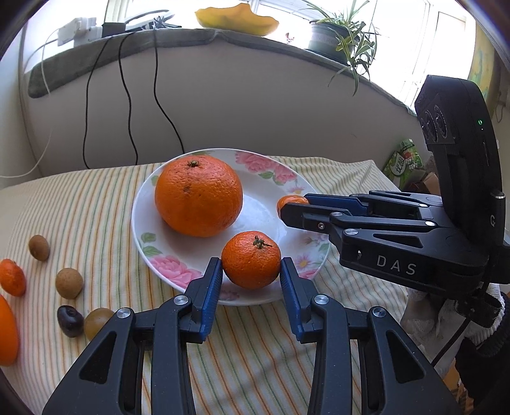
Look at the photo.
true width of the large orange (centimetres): 7.0
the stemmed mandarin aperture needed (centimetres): 3.5
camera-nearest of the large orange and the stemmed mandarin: stemmed mandarin
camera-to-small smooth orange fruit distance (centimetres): 15.2
